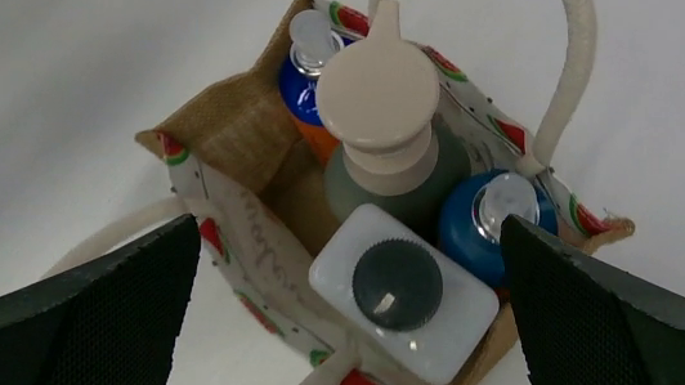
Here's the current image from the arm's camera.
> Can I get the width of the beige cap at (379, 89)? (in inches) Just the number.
1.8
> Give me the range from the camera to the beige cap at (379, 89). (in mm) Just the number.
192
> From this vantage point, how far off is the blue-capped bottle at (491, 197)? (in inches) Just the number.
7.7
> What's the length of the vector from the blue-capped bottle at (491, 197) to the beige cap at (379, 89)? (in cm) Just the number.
6.1
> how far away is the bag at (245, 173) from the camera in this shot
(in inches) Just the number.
13.3
